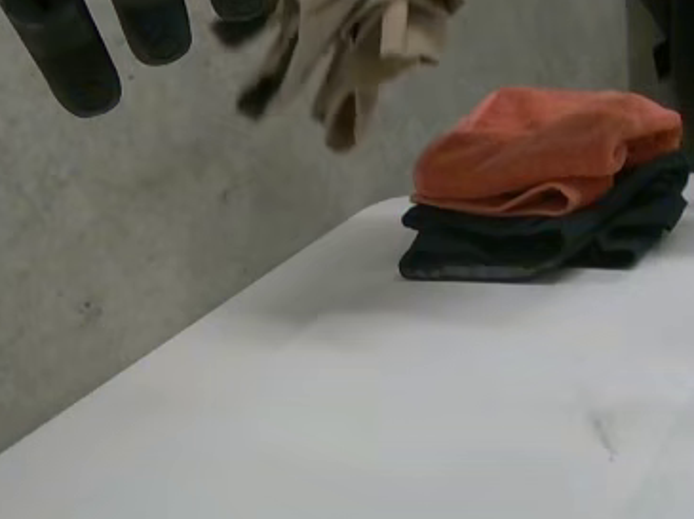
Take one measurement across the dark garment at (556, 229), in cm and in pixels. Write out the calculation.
Real size ≈ 25.2 cm
Endpoints: (402, 261), (685, 203)
Apparent size = √((685 − 402)² + (261 − 203)²) = 289 px
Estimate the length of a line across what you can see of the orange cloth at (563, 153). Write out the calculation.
Real size ≈ 20.1 cm
Endpoints: (428, 148), (653, 157)
Apparent size = √((653 − 428)² + (157 − 148)²) = 225 px
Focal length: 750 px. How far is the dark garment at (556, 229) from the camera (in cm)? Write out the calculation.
Depth = focal length × real size ÷ apparent size = 750 × 25.2 ÷ 289 = 65.4 cm
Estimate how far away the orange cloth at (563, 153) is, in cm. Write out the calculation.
Depth = focal length × real size ÷ apparent size = 750 × 20.1 ÷ 225 = 67.0 cm
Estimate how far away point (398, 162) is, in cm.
107.8
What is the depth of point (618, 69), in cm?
162.6
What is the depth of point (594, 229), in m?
0.608
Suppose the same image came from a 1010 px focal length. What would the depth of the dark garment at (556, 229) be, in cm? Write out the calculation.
Depth = focal length × real size ÷ apparent size = 1010 × 25.2 ÷ 289 = 88.1 cm
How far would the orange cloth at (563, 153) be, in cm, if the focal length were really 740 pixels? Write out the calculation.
Depth = focal length × real size ÷ apparent size = 740 × 20.1 ÷ 225 = 66.1 cm
